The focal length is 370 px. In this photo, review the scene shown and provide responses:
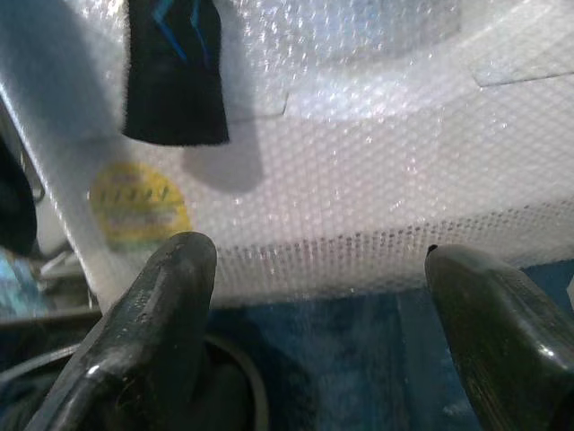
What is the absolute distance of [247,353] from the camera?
1.167ft

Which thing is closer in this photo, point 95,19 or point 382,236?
point 95,19

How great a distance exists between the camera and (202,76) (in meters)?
0.229

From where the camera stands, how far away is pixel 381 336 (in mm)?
351

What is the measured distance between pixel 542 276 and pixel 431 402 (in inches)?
6.53

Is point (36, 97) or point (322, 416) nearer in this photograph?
point (36, 97)

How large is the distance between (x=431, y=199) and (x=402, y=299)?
0.101m

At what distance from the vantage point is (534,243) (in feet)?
1.060

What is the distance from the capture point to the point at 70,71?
0.827 ft

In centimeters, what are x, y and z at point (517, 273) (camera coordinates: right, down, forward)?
(4.6, 1.2, 7.3)

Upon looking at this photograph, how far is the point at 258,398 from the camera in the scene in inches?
11.57

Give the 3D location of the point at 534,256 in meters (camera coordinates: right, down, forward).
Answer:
(0.223, 0.038, 0.330)

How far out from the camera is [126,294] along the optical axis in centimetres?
6.7

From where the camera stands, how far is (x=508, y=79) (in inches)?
10.17

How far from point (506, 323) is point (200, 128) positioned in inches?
8.30

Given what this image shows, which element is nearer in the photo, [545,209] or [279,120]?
[279,120]

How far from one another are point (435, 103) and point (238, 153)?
14.8 cm

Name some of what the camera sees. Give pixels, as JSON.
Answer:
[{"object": "hanging sock", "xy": [175, 72]}]
